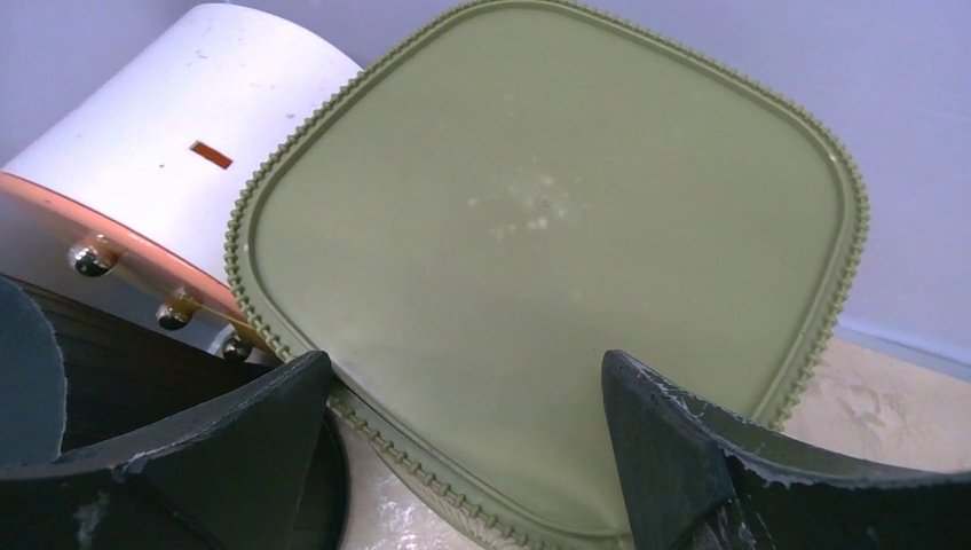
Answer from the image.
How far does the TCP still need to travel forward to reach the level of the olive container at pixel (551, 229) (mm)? 48 mm
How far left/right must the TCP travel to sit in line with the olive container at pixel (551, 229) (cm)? Right 2.8 cm
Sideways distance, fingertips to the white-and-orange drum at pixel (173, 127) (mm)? Left 163 mm
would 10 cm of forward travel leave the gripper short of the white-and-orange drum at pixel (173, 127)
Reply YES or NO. YES
